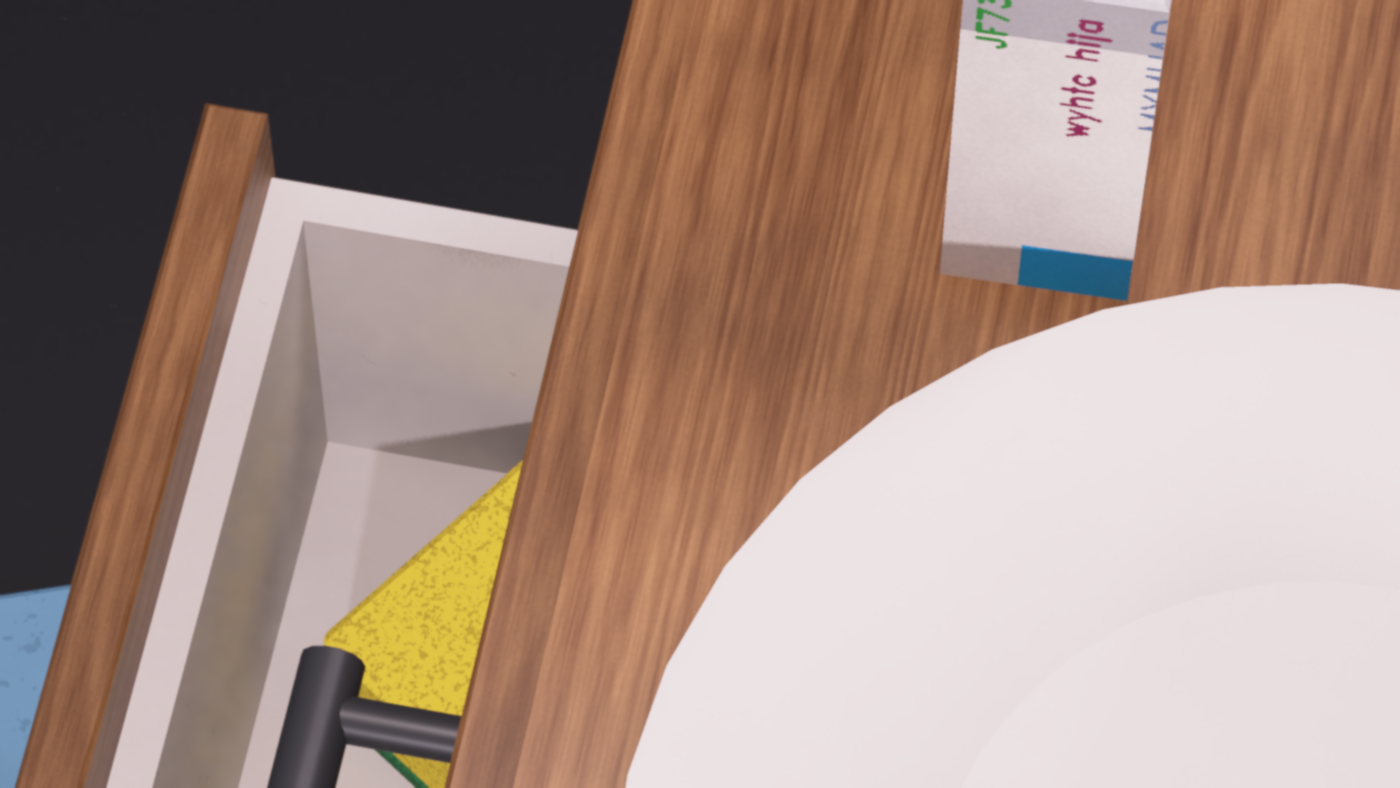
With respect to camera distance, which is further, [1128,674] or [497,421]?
[497,421]

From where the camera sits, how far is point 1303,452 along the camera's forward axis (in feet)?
2.838

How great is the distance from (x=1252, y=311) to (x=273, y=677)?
1.057ft

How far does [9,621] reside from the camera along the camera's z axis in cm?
130.1

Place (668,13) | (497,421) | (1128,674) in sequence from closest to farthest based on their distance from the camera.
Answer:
(1128,674)
(668,13)
(497,421)

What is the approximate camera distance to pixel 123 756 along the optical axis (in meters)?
1.030

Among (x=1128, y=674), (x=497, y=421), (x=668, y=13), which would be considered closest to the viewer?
(x=1128, y=674)

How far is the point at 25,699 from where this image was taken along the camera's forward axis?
1.291m

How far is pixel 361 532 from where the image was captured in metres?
1.152

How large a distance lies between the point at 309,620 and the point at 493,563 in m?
0.049

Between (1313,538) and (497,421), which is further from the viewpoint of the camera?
(497,421)

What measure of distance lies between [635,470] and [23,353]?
95.5 centimetres

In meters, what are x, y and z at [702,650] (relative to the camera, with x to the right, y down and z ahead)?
(0.000, 0.038, 0.844)

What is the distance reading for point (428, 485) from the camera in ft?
3.798

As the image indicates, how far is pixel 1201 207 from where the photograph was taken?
89.8 centimetres

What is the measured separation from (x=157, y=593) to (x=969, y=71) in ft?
0.861

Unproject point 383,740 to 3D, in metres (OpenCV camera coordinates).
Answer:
(-0.052, 0.056, 0.927)

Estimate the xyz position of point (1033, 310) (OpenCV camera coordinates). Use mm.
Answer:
(52, -13, 889)

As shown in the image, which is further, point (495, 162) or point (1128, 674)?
point (495, 162)

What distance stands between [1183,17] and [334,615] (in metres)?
0.293

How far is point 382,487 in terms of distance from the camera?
1157 mm

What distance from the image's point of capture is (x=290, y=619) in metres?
1.143

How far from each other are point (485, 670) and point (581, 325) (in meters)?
0.062
